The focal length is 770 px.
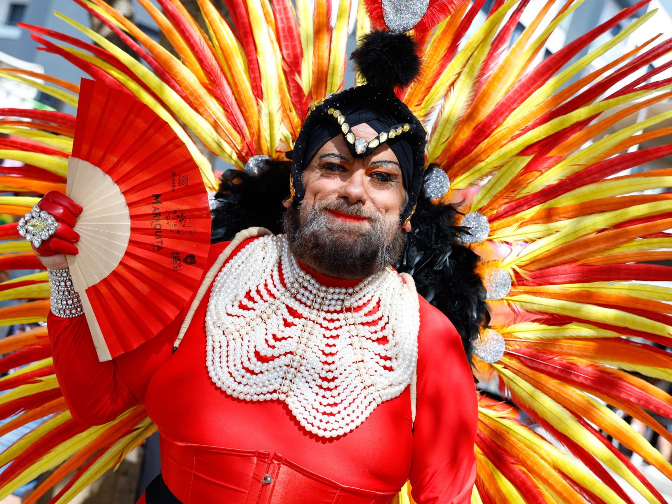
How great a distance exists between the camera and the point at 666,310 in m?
2.01

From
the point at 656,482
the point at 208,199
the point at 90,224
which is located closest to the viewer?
the point at 90,224

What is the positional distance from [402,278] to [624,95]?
75cm

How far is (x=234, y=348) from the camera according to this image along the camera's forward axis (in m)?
1.84

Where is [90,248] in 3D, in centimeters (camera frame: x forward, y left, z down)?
(166, 53, -1)

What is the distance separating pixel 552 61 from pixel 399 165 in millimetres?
602

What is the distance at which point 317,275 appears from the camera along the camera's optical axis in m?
1.92

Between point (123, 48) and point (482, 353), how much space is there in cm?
237

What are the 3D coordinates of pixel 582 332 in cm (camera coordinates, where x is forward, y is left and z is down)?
(210, -67, 22)

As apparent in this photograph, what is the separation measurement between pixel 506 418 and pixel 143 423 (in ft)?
3.46

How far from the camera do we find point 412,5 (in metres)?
1.89

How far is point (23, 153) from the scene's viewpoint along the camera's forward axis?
2117mm

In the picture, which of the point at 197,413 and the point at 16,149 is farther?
the point at 16,149

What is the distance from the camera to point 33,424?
3.30 meters

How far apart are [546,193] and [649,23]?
13430 mm

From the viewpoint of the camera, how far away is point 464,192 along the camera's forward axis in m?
2.23

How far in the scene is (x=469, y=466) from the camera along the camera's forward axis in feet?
5.98

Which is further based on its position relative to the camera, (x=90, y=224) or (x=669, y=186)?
(x=669, y=186)

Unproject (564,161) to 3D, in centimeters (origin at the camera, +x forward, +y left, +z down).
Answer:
(215, -63, -25)

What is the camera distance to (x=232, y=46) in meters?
2.31

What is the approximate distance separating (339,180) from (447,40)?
2.03 ft

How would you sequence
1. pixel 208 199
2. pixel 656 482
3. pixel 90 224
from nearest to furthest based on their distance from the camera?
pixel 90 224 < pixel 208 199 < pixel 656 482
